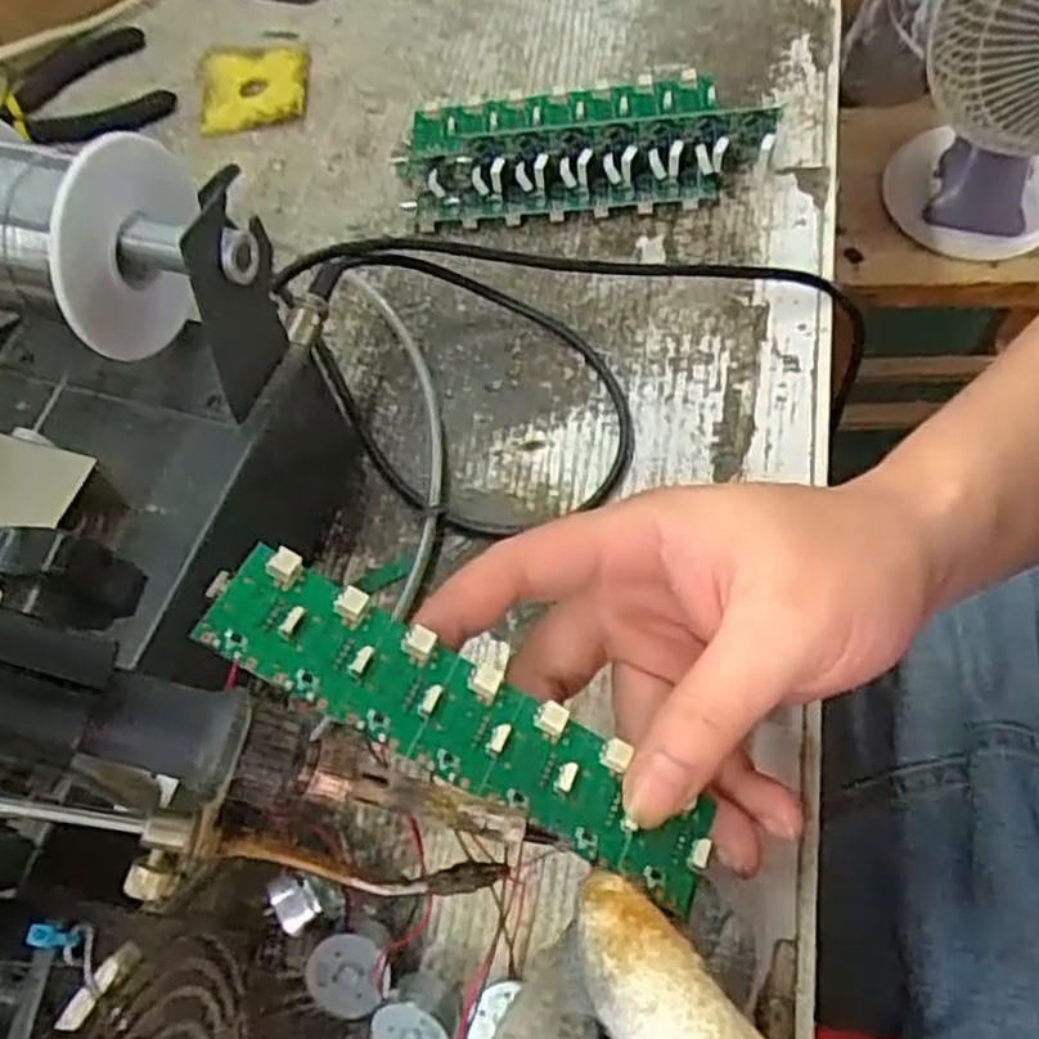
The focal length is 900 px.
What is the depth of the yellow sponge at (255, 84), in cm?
47.6
